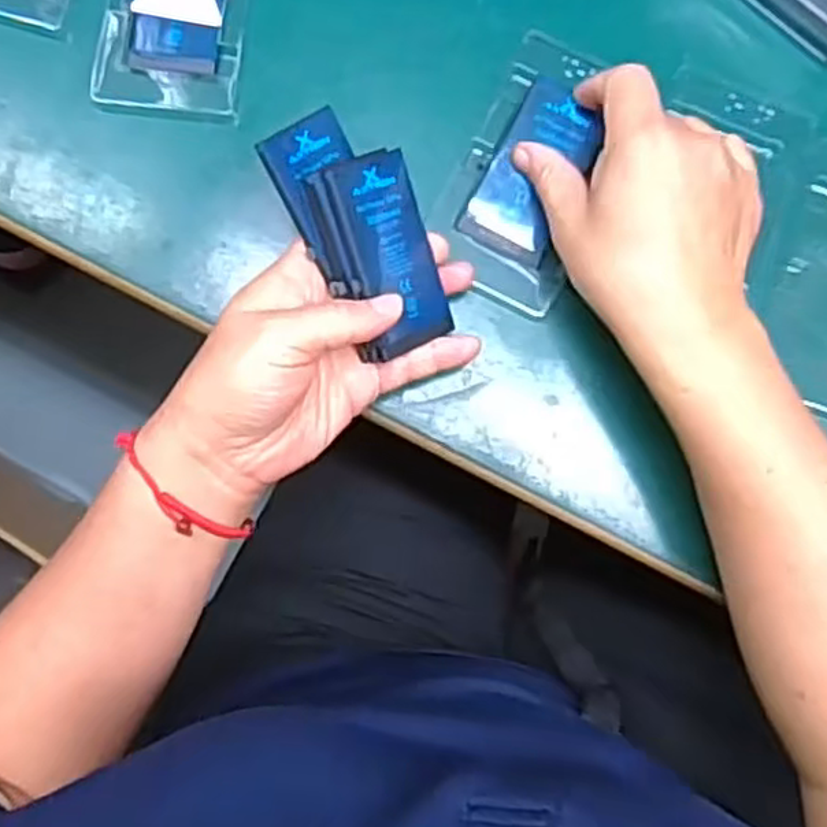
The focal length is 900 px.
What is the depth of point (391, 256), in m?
0.392
